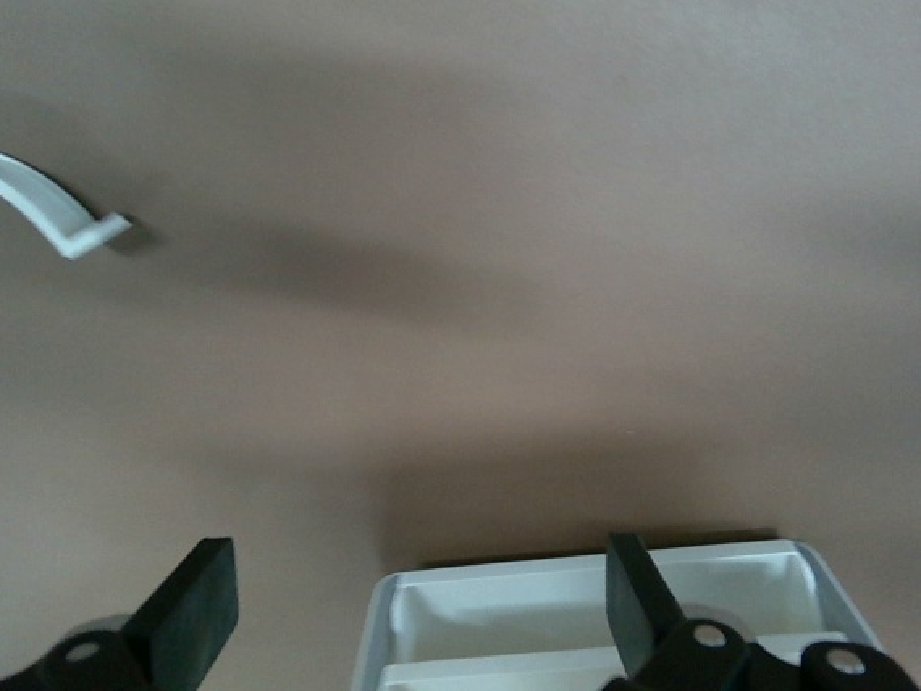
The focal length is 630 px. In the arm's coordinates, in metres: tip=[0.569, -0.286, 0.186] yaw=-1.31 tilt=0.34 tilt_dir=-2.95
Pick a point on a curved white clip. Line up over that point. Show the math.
Curved white clip: pixel (23, 186)
Where the gripper would land: (451, 280)
Gap right in the picture ≈ -0.211 m
Gap up in the picture ≈ 0.058 m
Picture right, in the arm's axes = (cos(yaw), sin(yaw)) = (cos(-1.31), sin(-1.31)) = (0.258, -0.966)
Picture up, in the arm's axes = (-sin(yaw), cos(yaw)) = (0.966, 0.258)
Move = gap right × picture right + gap up × picture up = -0.211 × (0.258, -0.966) + 0.058 × (0.966, 0.258) = (0.002, 0.219) m
Goal = tip + move = (0.569, -0.286) + (0.002, 0.219) = (0.571, -0.067) m
Distance to move = √(0.002² + 0.219²) = 0.219 m
Lined up before the move (within 0.02 m)? 0.219 ≥ 0.02, so no
